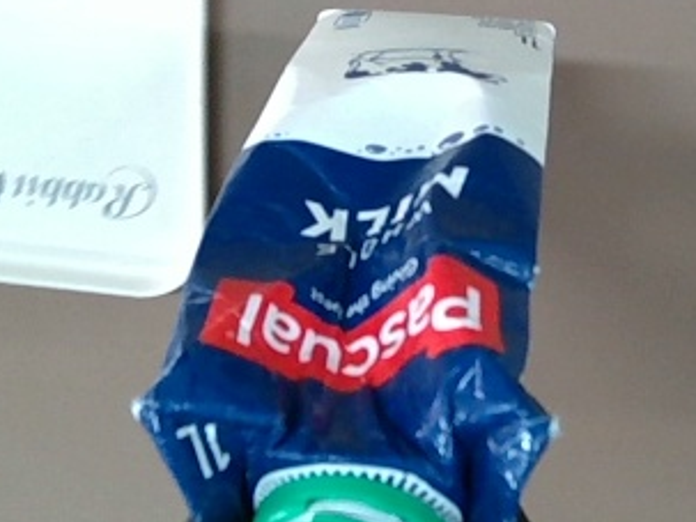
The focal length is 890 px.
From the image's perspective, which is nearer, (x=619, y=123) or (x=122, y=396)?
(x=619, y=123)

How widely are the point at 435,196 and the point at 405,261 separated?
1.9cm

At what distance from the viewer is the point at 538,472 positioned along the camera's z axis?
0.457 m

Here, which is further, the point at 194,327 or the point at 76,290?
the point at 76,290

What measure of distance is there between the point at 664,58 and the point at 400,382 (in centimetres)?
29.6

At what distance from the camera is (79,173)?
446 millimetres

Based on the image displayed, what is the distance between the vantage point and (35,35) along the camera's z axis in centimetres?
42.6

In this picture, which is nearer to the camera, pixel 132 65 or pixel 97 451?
pixel 132 65

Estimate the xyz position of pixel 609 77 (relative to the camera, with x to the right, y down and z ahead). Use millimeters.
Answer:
(116, -81, 381)

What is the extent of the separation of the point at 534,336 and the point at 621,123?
113 millimetres

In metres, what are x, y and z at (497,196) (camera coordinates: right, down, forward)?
(0.027, -0.012, 0.160)

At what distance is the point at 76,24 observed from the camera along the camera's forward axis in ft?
1.378

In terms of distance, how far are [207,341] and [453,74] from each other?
0.337ft

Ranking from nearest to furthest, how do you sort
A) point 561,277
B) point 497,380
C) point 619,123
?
point 497,380
point 619,123
point 561,277

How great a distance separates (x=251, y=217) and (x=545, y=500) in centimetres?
34.7

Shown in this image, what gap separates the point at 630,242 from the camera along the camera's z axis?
0.405 metres

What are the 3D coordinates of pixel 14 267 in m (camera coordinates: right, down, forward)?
(-0.169, 0.003, 0.472)

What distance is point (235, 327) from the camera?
13.7 cm

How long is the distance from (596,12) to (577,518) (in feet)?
0.844

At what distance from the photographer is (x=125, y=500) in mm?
513

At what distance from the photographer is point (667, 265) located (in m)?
0.405

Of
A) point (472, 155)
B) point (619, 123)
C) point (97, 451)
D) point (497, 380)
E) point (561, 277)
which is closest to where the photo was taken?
point (497, 380)

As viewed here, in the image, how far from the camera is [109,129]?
0.434m
